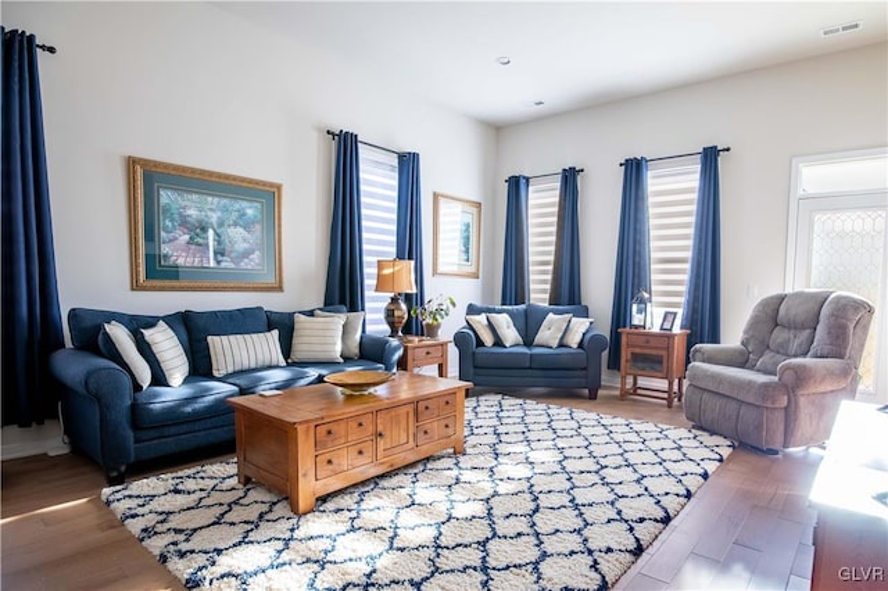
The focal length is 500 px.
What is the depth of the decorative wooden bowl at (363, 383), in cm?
280.7
